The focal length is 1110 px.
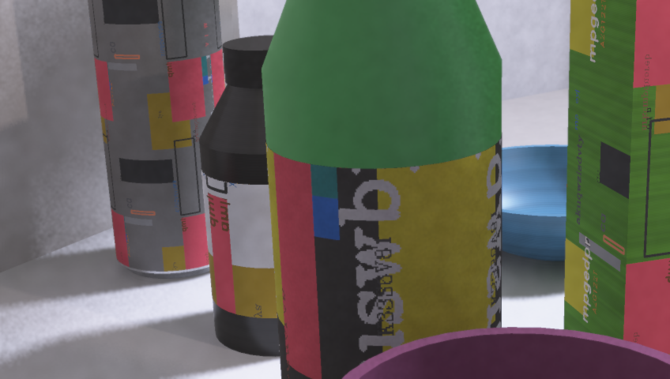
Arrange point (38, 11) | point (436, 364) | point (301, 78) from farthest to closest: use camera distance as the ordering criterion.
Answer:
point (38, 11) > point (301, 78) > point (436, 364)

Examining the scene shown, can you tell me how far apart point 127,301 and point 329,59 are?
238 mm

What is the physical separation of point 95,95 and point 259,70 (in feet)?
0.541

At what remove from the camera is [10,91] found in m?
0.475

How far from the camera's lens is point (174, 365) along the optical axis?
391 mm

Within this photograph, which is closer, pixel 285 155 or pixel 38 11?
pixel 285 155

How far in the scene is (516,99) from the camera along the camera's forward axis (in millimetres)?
3833

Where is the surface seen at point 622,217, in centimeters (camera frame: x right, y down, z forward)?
(8.7, 0.9, 33.6)

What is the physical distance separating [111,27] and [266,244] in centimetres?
11.9

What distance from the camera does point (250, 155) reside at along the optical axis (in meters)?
0.372

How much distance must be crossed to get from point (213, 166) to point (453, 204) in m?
0.152

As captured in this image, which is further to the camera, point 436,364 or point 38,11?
point 38,11

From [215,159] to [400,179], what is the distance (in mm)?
150

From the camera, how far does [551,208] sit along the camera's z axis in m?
0.518

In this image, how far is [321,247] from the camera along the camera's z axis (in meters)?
0.250

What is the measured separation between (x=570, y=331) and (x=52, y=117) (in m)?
0.332

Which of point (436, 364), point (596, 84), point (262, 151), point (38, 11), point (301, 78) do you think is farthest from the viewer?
point (38, 11)

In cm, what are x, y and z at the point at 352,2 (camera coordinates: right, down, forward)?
(0.4, -4.0, 23.7)

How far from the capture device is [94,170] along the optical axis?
52.1cm

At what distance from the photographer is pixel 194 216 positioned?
46.0 centimetres

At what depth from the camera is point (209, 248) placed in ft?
1.311

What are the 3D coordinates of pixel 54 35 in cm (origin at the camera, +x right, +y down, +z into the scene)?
(-12.4, -6.8, 49.0)

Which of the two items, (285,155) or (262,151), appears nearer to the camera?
(285,155)
